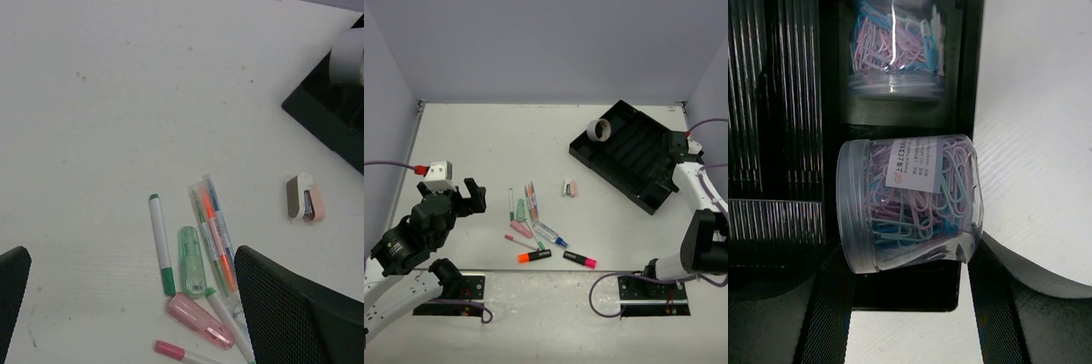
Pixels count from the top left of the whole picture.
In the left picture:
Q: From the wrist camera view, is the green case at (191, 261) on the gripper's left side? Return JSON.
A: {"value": false}
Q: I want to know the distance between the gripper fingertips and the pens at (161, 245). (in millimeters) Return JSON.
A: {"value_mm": 259}
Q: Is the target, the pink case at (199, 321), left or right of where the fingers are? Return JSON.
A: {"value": "right"}
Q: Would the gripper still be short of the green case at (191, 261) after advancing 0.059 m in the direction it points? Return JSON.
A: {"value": true}
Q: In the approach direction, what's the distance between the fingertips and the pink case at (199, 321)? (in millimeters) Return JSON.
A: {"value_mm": 84}
